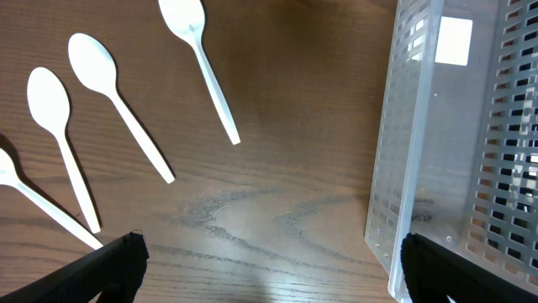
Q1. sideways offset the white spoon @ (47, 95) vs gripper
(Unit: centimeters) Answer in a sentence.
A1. That's 21.6 centimeters left.

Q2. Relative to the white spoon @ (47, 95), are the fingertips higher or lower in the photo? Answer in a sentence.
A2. In the photo, the fingertips appear lower than the white spoon @ (47, 95).

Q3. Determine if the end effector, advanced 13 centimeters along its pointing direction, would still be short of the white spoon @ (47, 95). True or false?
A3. True.

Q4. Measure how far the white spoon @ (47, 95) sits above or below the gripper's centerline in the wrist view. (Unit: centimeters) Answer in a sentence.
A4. It's 0.6 centimeters up.

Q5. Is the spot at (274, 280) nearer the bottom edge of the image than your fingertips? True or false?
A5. True.

